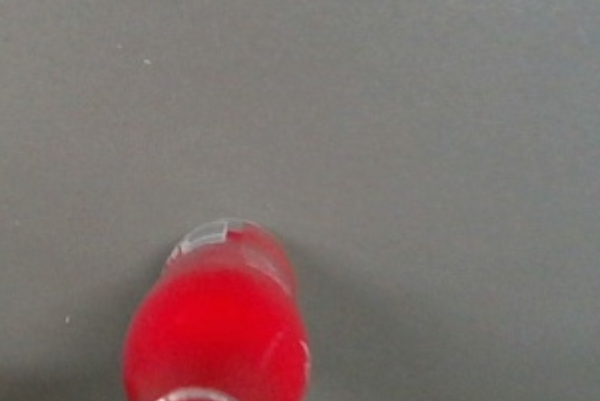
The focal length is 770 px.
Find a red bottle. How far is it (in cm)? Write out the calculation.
Location: (216, 342)
Endpoints: (125, 391), (303, 394)
Span in the image = sqrt((303 - 125)^2 + (394 - 391)^2) = 178 px
Physical span: about 4.8 cm
Depth = focal length * physical span / span in the image = 770 * 4.8 / 178 = 20.8 cm
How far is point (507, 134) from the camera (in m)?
0.312
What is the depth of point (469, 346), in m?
0.323
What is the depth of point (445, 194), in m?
0.316
